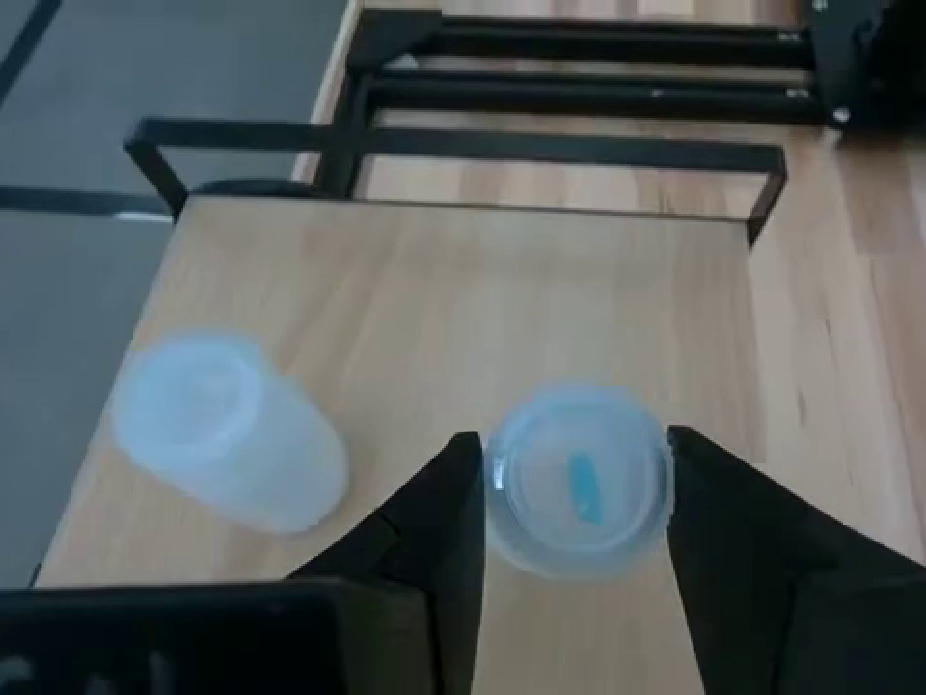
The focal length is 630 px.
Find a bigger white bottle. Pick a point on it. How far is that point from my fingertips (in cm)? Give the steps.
Where the fingertips would meet: at (567, 463), depth: about 11.0 cm
Bigger white bottle: at (222, 427), depth: about 12.1 cm
Ahead = object depth - fingertip depth = 12.1 - 11.0 = 1.1 cm
Right of the fingertips: about -6.6 cm
Down from the fingertips: about -0.5 cm
Straight-line distance = sqrt(ahead^2 + right^2 + down^2) = sqrt(1.1^2 + (-6.6)^2 + (-0.5)^2) = 6.7 cm
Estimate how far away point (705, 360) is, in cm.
18.9
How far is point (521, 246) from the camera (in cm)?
21.0
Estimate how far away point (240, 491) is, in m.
0.13
